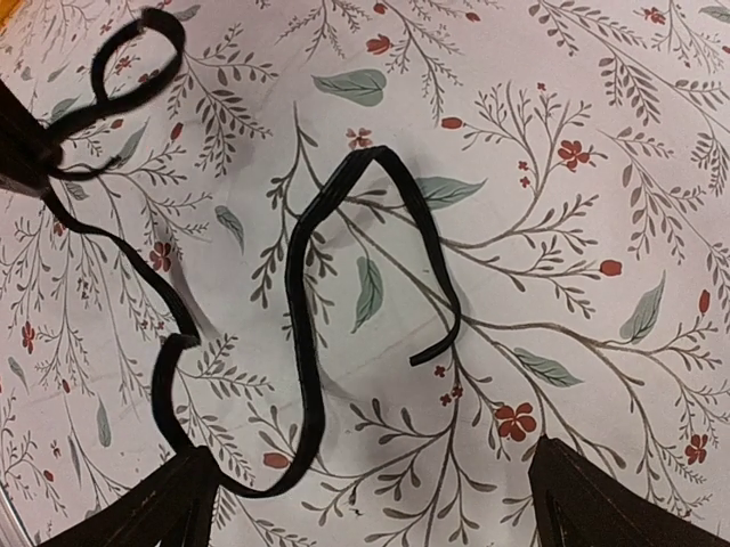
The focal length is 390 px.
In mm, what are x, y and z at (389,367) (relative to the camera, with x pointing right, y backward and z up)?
(8, -138, -35)

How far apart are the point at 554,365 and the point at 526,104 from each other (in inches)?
4.11

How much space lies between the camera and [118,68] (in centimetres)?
18.4

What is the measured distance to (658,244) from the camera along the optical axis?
0.414 ft

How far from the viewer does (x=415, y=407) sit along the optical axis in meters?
0.14

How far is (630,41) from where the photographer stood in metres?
0.14

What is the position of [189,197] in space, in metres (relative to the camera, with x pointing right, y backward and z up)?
(-0.080, -0.161, 0.033)

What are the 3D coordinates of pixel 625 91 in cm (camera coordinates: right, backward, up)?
(11.6, -13.5, 8.0)

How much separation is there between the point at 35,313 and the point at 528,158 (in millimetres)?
272

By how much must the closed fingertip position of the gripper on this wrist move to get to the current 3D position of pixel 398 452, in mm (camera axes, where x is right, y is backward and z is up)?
(11, -41, -15)

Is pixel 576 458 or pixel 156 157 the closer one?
pixel 576 458

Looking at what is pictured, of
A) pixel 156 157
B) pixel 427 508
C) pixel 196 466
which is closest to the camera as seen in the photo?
pixel 196 466

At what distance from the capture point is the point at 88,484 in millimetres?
155

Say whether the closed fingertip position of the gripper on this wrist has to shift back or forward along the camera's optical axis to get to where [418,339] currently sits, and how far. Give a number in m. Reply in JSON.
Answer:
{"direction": "forward", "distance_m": 0.045}

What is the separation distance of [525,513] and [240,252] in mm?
155

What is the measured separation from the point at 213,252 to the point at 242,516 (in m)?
0.12

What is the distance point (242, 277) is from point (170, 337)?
0.146ft

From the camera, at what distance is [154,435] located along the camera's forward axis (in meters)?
0.15

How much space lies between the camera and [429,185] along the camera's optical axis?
0.473 ft

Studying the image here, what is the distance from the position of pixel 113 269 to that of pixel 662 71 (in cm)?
28.6

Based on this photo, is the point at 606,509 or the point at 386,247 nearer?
the point at 606,509

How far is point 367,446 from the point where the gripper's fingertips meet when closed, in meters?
0.04

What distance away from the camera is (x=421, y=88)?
15.0 cm

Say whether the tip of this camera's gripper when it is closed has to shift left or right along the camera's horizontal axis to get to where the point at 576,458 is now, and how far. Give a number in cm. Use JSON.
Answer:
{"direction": "right", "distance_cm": 4.9}

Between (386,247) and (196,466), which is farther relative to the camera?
(386,247)

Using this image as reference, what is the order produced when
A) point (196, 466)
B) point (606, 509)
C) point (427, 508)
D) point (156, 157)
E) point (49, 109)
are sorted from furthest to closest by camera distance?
1. point (49, 109)
2. point (156, 157)
3. point (427, 508)
4. point (196, 466)
5. point (606, 509)

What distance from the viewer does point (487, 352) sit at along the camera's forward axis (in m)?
0.13
